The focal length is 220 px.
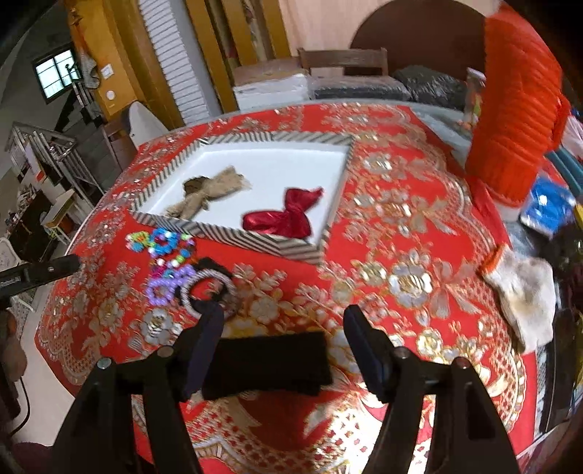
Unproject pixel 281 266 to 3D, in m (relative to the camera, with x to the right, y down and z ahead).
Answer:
(0.000, 0.017, 0.232)

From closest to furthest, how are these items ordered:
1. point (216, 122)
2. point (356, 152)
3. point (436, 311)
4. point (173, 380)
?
point (173, 380) → point (436, 311) → point (356, 152) → point (216, 122)

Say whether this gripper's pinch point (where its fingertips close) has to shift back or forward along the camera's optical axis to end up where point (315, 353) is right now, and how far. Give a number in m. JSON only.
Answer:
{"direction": "forward", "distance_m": 0.020}

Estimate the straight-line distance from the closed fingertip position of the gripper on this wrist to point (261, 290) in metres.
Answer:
0.092

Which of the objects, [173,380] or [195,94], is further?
[195,94]

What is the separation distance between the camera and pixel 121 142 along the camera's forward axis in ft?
3.270

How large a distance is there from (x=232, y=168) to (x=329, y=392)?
29.6 cm

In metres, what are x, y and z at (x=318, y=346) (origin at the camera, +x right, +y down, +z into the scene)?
(0.027, 0.071, 0.153)

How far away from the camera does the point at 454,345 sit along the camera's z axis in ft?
0.468

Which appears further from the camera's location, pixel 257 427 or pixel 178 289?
pixel 178 289

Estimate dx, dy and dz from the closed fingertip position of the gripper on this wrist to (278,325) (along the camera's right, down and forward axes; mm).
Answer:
(-4, 32, 65)

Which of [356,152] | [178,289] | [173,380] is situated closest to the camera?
[173,380]

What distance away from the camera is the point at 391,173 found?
0.950 ft

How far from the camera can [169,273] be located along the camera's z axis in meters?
0.247

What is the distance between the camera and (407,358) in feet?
0.224

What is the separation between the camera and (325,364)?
0.480ft

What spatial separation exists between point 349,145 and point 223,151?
251mm

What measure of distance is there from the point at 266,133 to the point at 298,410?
400mm

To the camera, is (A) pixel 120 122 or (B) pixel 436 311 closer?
(B) pixel 436 311

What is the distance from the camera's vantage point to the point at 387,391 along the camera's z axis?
0.198ft

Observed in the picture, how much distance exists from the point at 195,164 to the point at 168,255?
242mm

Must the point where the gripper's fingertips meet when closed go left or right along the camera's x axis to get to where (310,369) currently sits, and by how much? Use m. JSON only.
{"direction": "right", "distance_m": 0.020}

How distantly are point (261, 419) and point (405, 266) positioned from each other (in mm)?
196

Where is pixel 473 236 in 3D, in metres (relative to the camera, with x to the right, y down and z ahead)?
(0.236, -0.016, 0.199)

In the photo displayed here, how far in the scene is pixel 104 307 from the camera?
0.793ft

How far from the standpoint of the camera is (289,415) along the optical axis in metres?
0.143

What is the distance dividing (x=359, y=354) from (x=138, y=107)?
1.372m
